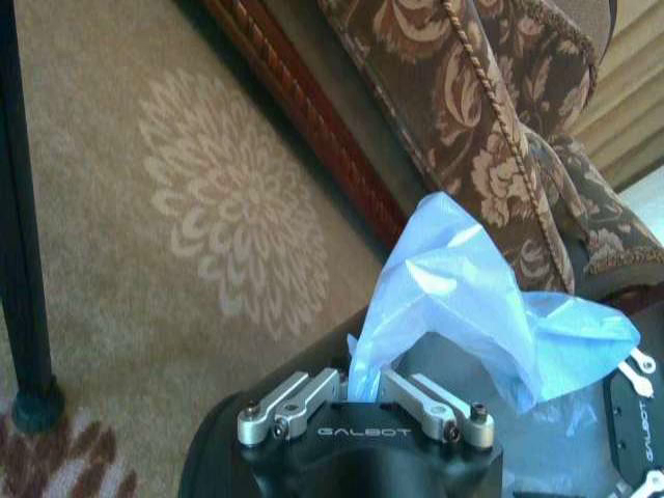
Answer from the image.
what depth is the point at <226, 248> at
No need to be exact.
I'd estimate 55cm.
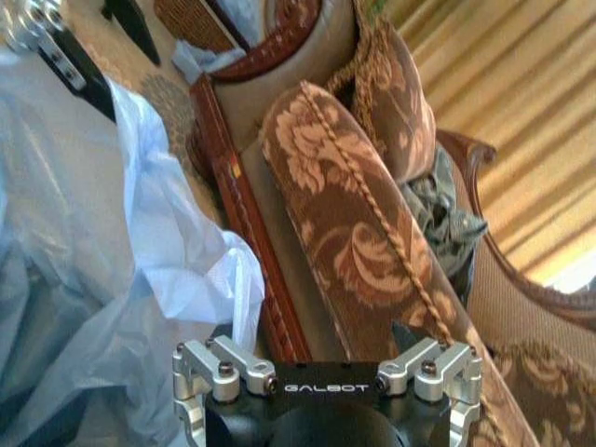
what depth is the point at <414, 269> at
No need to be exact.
I'd estimate 56cm.
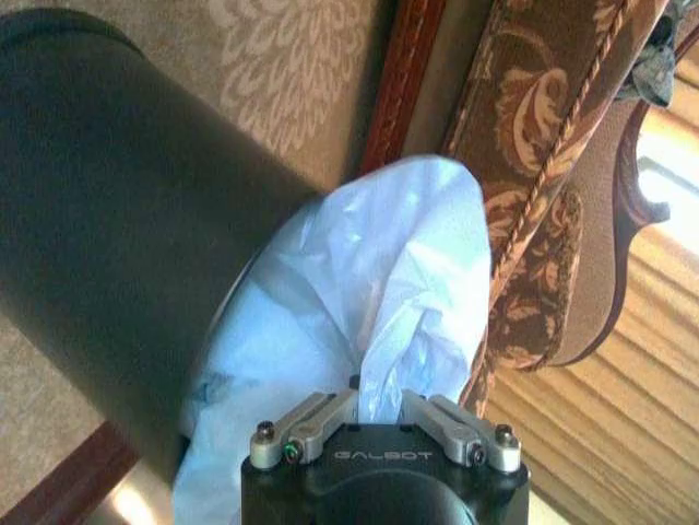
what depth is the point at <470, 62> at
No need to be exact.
I'd estimate 64cm.
